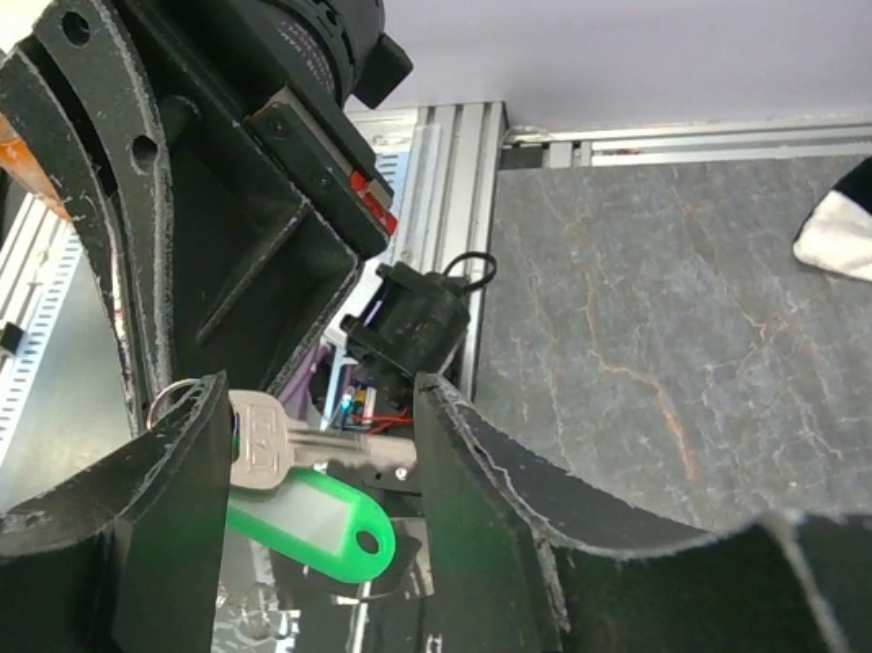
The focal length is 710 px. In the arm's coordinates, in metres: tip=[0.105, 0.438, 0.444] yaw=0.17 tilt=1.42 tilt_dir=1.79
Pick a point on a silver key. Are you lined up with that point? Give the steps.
Silver key: at (278, 444)
Where the gripper would land if lowered straight down: (502, 618)
Gap right in the image ≈ -0.013 m
Gap up in the image ≈ -0.010 m, ignoring height (the point only appears above the landing spot because of the viewpoint)
Image right, in the arm's axes = (cos(yaw), sin(yaw)) = (cos(0.17), sin(0.17)) = (0.986, 0.169)
Image up, in the arm's axes = (-sin(yaw), cos(yaw)) = (-0.169, 0.986)
Move = gap right · image right + gap up · image up = -0.013 · (0.986, 0.169) + (-0.010) · (-0.169, 0.986) = (-0.011, -0.012) m
New position = tip + move = (0.105, 0.438) + (-0.011, -0.012) = (0.094, 0.426) m
Distance to move = √((-0.011)² + (-0.012)²) = 0.016 m
Lined up (within 0.02 m)? 0.016 < 0.02, so yes
